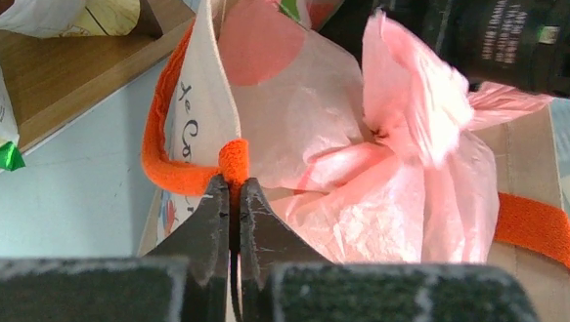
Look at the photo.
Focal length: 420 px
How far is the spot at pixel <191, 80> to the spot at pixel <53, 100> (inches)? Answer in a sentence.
In the real scene, the spot at pixel <191, 80> and the spot at pixel <53, 100> are separated by 10.6 inches, point to point.
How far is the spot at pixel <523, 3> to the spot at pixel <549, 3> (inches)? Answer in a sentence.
In the real scene, the spot at pixel <523, 3> and the spot at pixel <549, 3> are separated by 0.4 inches, point to point.
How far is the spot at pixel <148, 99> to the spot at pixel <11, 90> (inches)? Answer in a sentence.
In the real scene, the spot at pixel <148, 99> and the spot at pixel <11, 90> are separated by 4.9 inches, point to point.
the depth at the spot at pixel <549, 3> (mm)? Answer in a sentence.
Relative to the camera, the spot at pixel <549, 3> sits at a depth of 189 millimeters.
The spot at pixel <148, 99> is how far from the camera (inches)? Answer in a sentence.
The spot at pixel <148, 99> lies at roughly 16.3 inches from the camera.
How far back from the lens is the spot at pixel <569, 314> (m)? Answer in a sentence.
Seen from the camera, the spot at pixel <569, 314> lies at a depth of 0.234 meters.
